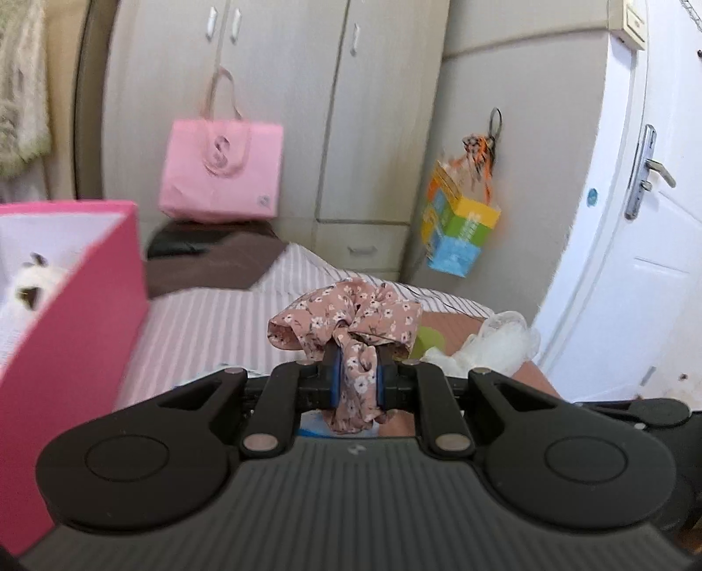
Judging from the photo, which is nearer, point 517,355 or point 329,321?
point 329,321

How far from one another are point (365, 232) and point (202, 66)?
75.6 cm

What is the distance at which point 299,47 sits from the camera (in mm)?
766

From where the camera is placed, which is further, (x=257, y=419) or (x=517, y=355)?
(x=517, y=355)

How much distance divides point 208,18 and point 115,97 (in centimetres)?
34.5

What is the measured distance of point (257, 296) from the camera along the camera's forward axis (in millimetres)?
343

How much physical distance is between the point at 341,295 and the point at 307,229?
0.91 metres

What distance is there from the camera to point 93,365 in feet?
0.50

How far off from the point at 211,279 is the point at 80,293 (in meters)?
0.25

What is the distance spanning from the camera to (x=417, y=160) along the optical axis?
3.472ft

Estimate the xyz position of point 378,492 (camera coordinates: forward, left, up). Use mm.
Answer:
(47, -4, -38)

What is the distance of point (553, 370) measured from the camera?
0.69 metres

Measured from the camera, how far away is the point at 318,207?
1.02 meters

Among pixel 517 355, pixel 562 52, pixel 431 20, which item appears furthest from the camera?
pixel 431 20

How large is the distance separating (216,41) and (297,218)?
611mm

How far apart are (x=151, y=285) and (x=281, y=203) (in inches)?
27.23

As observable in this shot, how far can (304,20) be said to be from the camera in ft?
2.39

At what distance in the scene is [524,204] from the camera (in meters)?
0.64

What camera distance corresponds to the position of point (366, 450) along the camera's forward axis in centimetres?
5.8

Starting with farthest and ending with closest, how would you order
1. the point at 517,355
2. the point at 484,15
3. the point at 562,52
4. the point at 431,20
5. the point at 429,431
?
the point at 431,20, the point at 484,15, the point at 562,52, the point at 517,355, the point at 429,431

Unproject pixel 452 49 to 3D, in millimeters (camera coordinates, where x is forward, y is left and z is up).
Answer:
(900, -334, 756)

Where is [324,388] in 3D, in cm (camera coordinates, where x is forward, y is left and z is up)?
(9.5, 0.9, -3.6)

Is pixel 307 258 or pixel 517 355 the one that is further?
pixel 307 258
